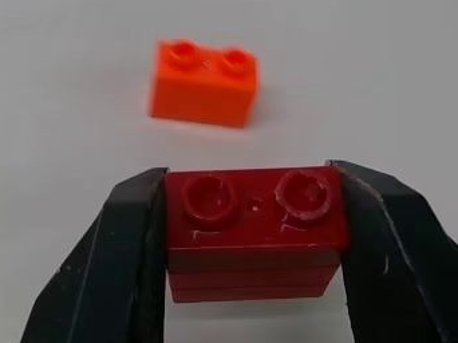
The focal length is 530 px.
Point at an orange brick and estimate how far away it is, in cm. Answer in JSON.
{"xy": [204, 81], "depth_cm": 15.9}
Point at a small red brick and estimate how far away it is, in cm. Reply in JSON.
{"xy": [255, 227], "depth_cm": 8.7}
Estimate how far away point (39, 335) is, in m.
0.061
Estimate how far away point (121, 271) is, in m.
0.066
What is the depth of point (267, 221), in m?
0.087
